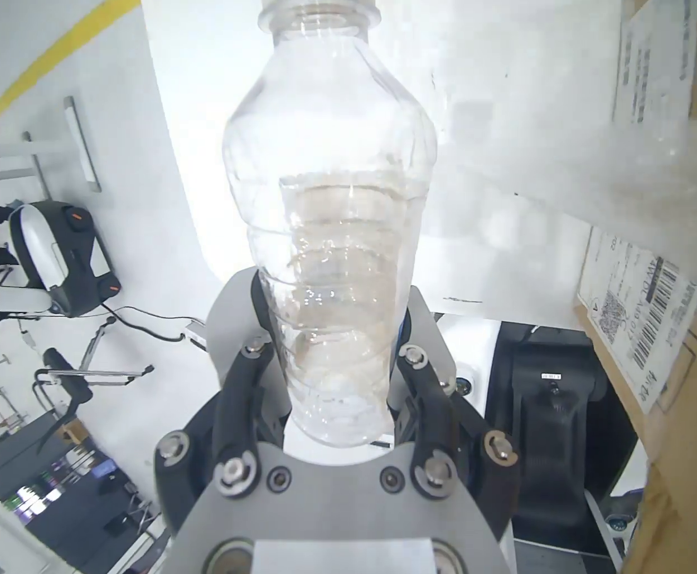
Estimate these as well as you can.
Q: Tell me the distance between the spot at pixel (427, 103) and the spot at pixel (380, 261). Measure in centimetres.
A: approx. 18.8 cm
Q: Estimate the camera's range to the spot at pixel (242, 320). Measure in centimetres.
A: approx. 10.4 cm
Q: What depth would a depth sensor at the camera report for the spot at pixel (121, 287) in centimetres?
A: approx. 175.4 cm
